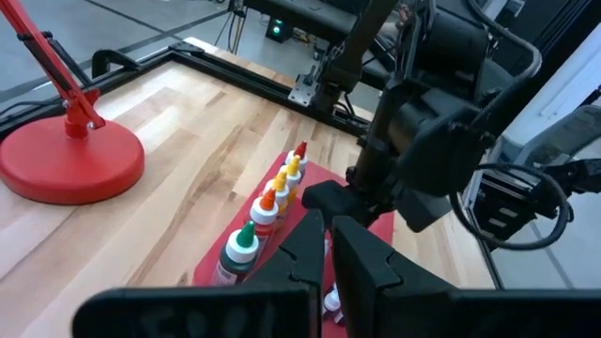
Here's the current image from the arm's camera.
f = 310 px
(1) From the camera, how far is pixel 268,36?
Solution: roughly 370.6 centimetres
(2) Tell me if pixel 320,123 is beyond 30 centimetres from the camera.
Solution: yes
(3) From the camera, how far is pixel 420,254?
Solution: roughly 48.6 centimetres
